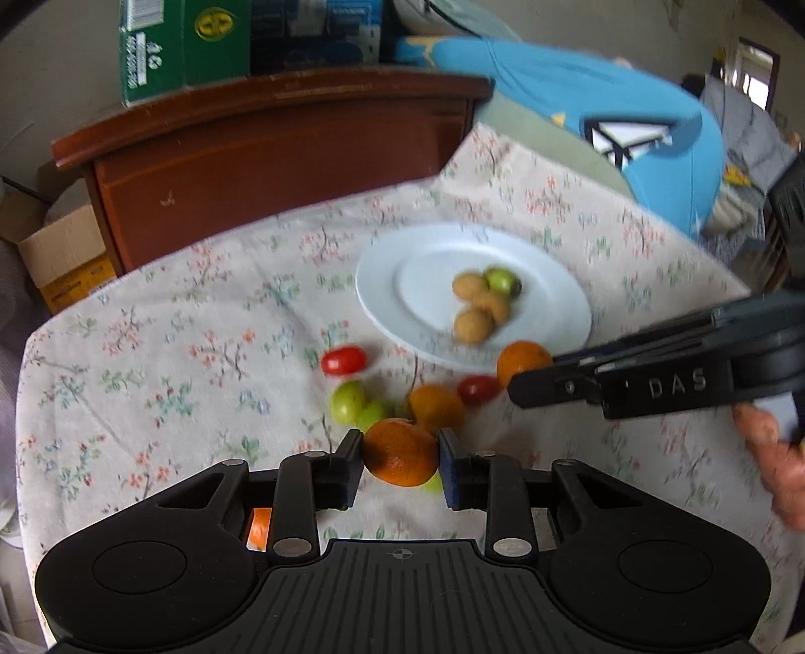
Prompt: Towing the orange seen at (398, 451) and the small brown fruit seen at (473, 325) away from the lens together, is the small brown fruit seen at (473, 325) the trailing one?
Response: no

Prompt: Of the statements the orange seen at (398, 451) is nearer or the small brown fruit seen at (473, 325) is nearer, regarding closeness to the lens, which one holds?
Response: the orange is nearer

